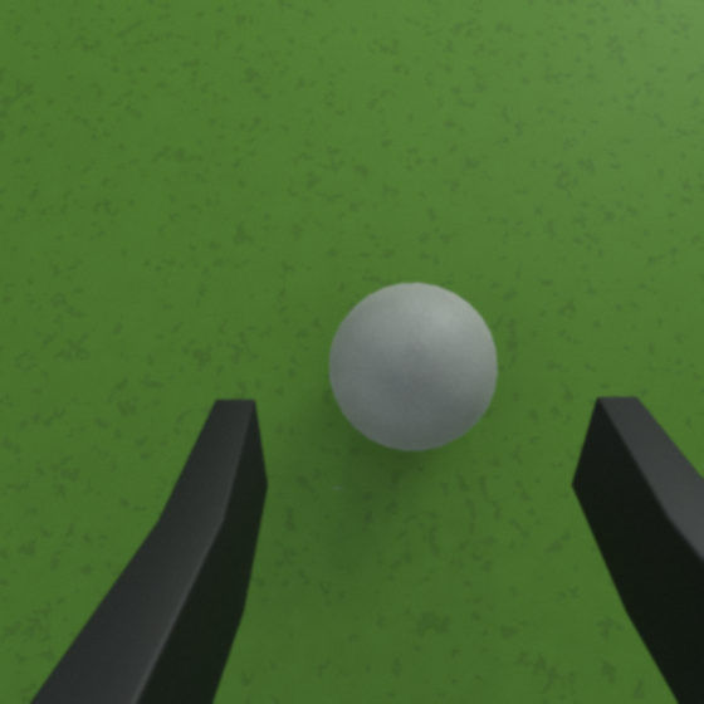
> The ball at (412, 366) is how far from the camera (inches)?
4.7 inches
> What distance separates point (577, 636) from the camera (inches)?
5.7 inches
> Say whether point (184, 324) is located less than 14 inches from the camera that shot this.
Yes
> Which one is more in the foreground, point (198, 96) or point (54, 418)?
Point (54, 418)
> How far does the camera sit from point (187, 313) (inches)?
6.6 inches
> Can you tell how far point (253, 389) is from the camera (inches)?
6.4 inches
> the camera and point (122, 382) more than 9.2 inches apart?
No
